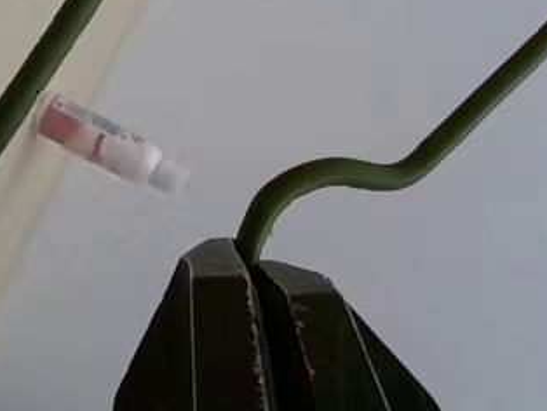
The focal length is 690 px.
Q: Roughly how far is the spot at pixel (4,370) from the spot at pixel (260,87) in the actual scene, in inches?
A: 15.1
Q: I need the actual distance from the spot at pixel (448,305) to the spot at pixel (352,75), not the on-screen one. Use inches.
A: 9.6
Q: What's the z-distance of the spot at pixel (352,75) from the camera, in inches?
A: 27.5
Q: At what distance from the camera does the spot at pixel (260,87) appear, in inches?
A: 27.2
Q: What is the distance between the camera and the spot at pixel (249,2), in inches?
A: 27.1
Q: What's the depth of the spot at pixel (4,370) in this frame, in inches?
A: 26.3
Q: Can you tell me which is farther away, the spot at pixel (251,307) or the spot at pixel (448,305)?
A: spot at pixel (448,305)
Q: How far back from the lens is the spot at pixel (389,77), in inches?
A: 27.6
